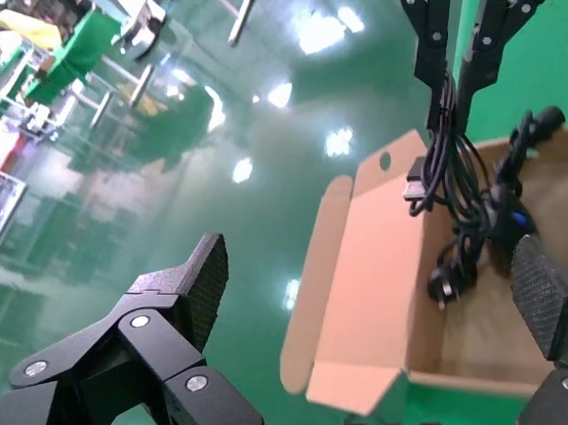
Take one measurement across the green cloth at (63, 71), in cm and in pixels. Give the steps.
Physical size ~ 78.4 cm
Edge pixels: (39, 102), (109, 17)
Apparent size = sqrt((109 - 39)**2 + (102 - 17)**2) = 110 px
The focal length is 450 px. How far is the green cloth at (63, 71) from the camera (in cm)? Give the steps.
Depth = focal length * physical size / apparent size = 450 * 78.4 / 110 = 320.7 cm
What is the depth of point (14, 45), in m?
4.190
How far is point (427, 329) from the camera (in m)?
0.426
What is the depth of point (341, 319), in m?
0.515
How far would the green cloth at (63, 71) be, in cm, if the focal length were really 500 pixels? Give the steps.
Depth = focal length * physical size / apparent size = 500 * 78.4 / 110 = 356.4 cm
